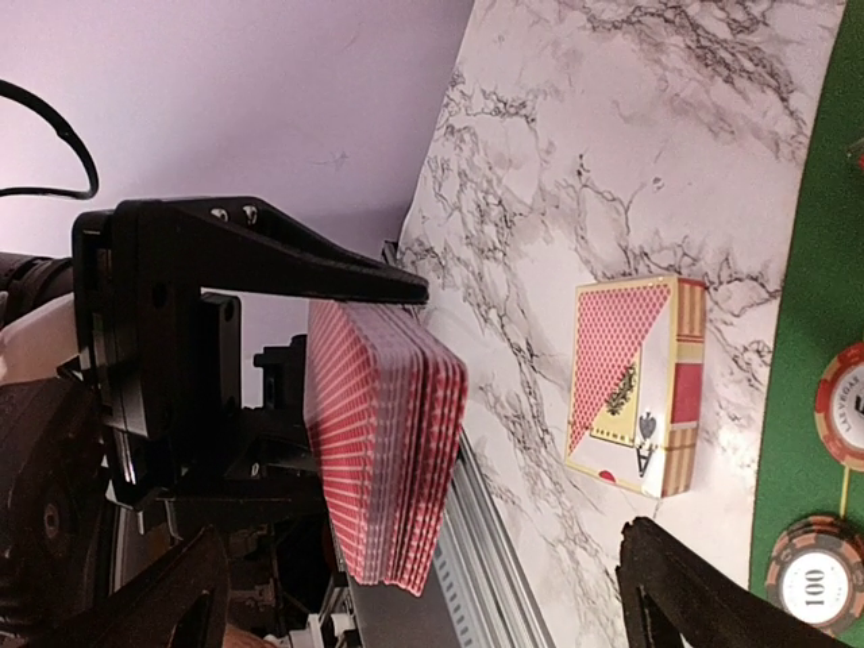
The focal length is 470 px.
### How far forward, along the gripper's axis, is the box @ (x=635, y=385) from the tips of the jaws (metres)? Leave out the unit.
0.088

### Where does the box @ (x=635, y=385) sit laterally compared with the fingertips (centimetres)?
right: 8.9

